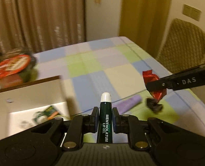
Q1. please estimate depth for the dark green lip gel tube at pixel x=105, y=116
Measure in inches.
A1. Roughly 5.3 in.

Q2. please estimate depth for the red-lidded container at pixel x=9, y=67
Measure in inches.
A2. Roughly 15.1 in.

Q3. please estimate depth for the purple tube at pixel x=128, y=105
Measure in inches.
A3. Roughly 15.0 in.

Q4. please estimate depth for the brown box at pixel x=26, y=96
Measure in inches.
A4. Roughly 12.9 in.

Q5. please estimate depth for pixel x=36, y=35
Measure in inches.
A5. Roughly 50.9 in.

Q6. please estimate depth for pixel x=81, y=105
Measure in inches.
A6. Roughly 15.5 in.

